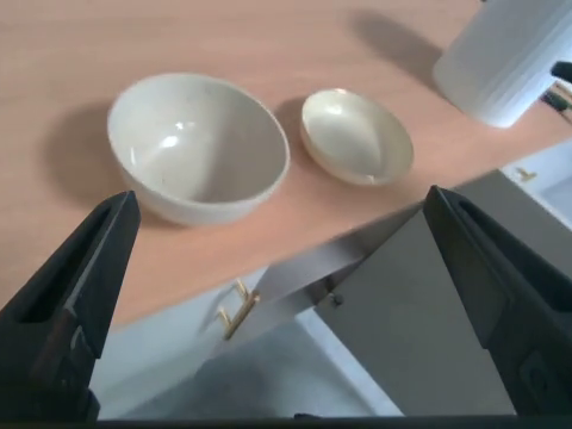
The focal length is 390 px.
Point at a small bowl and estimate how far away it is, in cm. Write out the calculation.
Position in the image: (355, 137)
Edge pixels: (302, 112), (410, 167)
Span in pixels = sqrt((410 - 302)^2 + (167 - 112)^2) = 121 px
True span ≈ 14.2 cm
Depth = focal length * true span / span in pixels = 390 * 14.2 / 121 = 45.8 cm
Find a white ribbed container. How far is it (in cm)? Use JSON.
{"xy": [522, 35], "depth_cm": 53.4}
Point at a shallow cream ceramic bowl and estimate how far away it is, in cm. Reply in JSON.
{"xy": [199, 143], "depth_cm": 38.7}
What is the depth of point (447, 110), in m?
0.62
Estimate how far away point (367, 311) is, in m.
0.96
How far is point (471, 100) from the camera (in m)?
0.61
